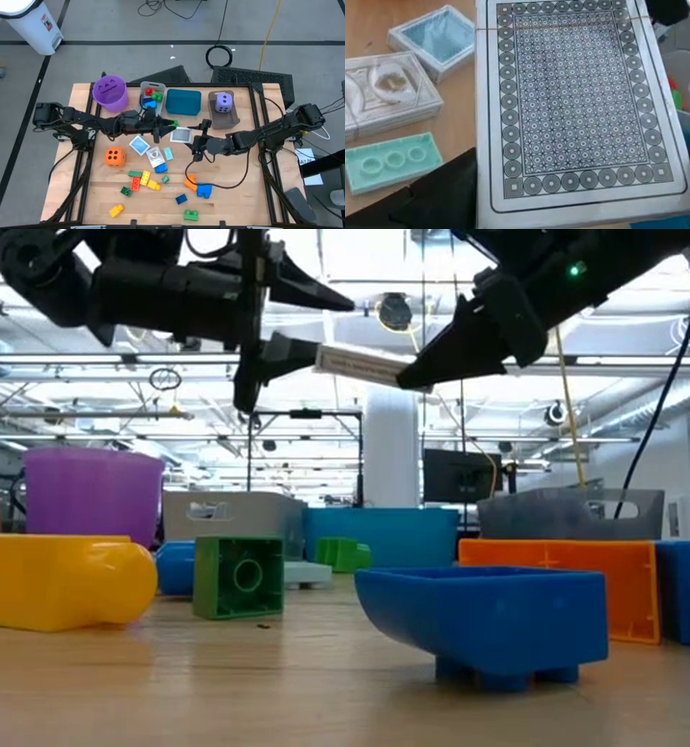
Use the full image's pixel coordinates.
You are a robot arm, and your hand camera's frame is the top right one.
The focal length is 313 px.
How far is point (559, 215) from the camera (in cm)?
8.9
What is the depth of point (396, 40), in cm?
29.5
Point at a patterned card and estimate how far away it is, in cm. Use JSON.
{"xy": [573, 99], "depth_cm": 10.4}
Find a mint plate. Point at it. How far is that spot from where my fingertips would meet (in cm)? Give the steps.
Where the fingertips would meet: at (582, 157), depth ~ 10.9 cm
Mint plate: at (391, 161), depth ~ 22.7 cm
Ahead = object depth - fingertip depth = 22.7 - 10.9 = 11.8 cm
Right of the fingertips ~ -12.8 cm
Down from the fingertips ~ 2.4 cm
Total distance = sqrt(ahead**2 + right**2 + down**2) = sqrt(11.8**2 + (-12.8)**2 + 2.4**2) = 17.6 cm
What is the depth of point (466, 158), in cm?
9.3
